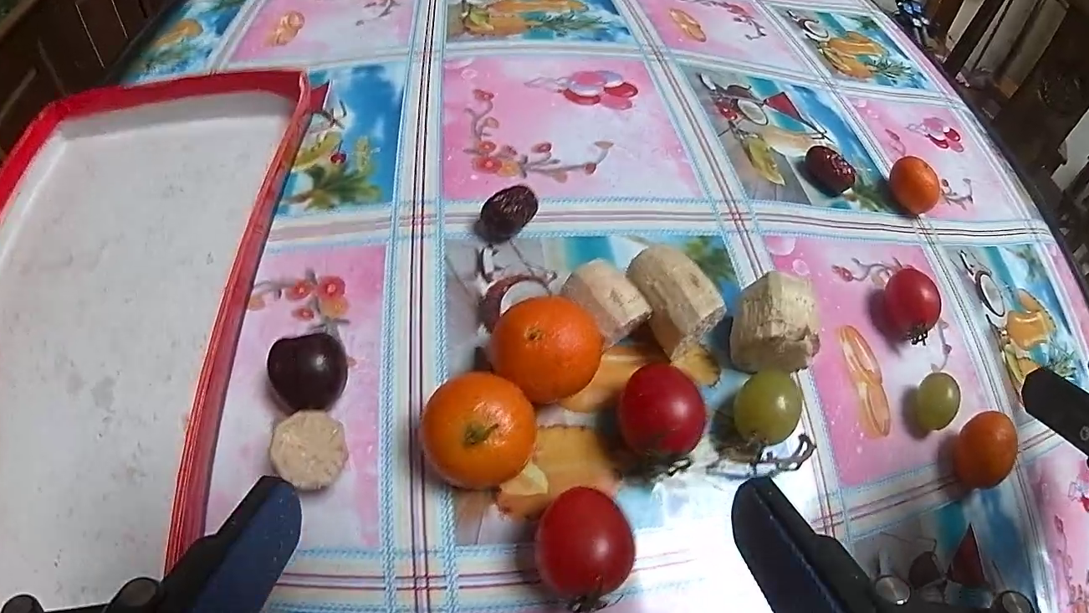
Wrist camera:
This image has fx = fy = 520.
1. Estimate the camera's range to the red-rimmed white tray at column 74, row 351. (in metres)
It's about 0.164m away.
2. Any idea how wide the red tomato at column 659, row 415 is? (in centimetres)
About 2.8cm, judging by the image.
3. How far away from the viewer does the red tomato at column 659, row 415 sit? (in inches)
5.9in, roughly.
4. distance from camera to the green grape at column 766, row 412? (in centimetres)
15.7cm.
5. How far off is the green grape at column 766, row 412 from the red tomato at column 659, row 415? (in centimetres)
About 4.1cm.
